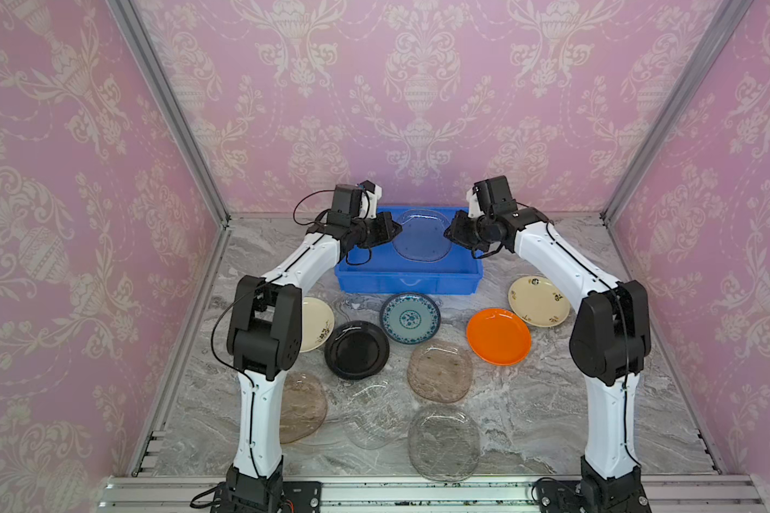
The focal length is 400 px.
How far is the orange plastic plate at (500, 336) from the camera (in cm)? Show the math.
Real size ≈ 13.5 cm
Endpoints: (500, 307), (500, 366)
Size in the image = 366 − 307 = 59 px
Distance = focal length × real size ÷ size in the image = 400 × 13.5 ÷ 59 = 91.5 cm
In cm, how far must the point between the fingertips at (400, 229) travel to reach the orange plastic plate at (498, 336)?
34.9
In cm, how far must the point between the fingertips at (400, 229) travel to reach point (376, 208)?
10.5
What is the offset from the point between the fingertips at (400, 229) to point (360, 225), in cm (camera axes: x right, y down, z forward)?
-8.7, 0.0, -12.6
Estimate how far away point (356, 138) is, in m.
1.064
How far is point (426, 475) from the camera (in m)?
0.783
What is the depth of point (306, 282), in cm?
65.6
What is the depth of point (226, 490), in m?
0.665
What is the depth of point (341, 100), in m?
0.983
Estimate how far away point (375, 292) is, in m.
1.052
